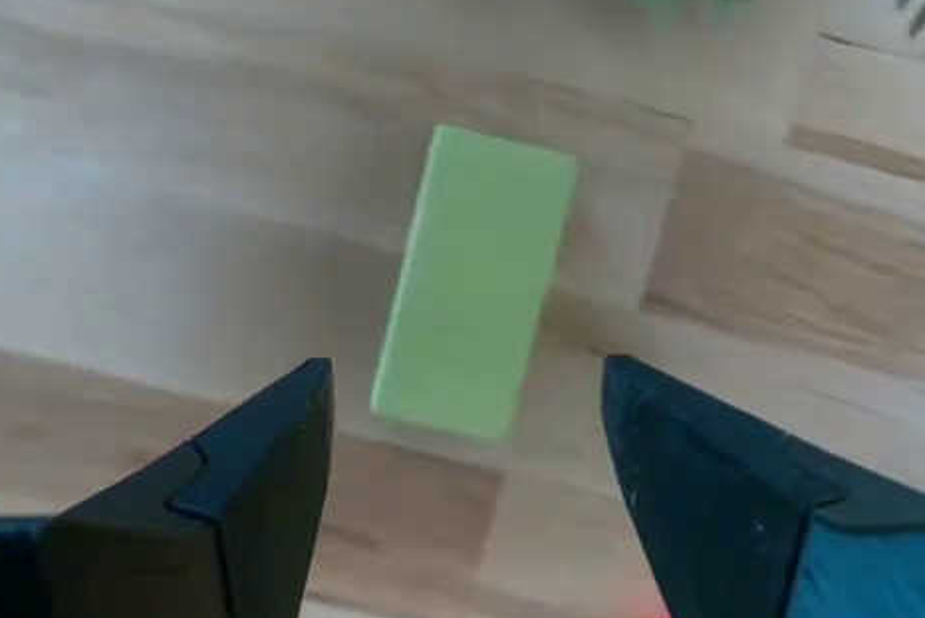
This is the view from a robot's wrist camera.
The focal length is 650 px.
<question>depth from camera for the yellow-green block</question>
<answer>About 0.129 metres</answer>
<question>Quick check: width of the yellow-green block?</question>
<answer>About 0.029 metres</answer>
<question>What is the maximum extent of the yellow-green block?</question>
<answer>About 0.060 metres</answer>
